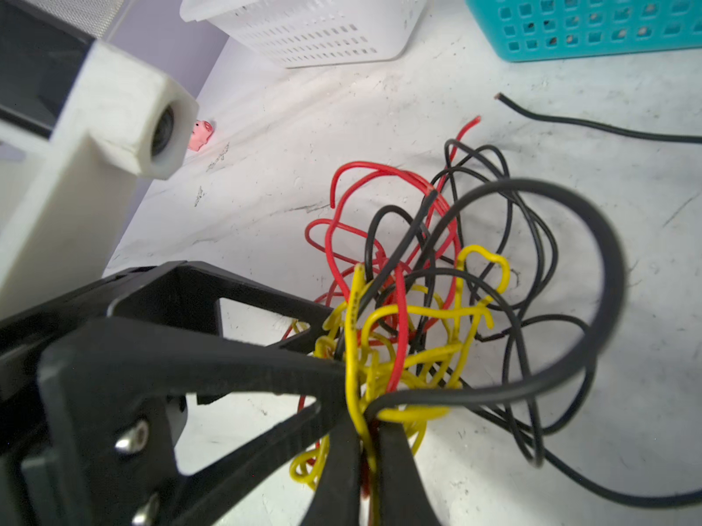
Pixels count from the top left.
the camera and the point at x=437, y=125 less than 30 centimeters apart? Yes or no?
Yes.
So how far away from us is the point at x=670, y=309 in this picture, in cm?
12.1 centimeters.
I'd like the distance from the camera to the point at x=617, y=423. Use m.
0.121 meters.
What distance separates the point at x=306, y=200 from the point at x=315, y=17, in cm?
13.7 centimeters.
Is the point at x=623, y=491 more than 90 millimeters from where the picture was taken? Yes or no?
Yes.
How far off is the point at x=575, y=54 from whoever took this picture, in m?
0.167 meters.
